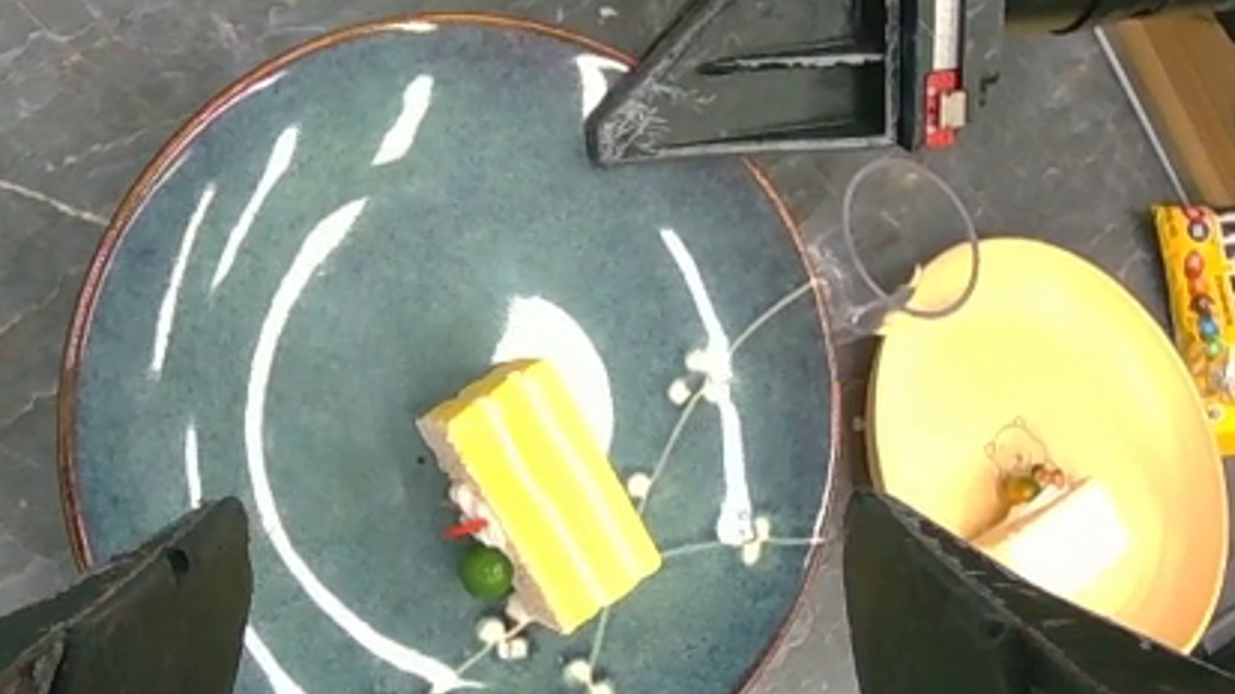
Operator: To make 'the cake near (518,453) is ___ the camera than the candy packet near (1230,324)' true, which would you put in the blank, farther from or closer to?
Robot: closer to
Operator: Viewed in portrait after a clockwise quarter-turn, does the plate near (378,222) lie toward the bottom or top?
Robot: top
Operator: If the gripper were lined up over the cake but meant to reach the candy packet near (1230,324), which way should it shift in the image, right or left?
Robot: right
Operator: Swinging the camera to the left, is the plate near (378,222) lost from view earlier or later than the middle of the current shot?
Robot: later
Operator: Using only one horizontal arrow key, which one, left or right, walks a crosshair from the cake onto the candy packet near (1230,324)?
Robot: right
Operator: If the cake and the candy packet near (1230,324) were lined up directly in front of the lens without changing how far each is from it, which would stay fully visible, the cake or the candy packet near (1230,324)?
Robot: the cake
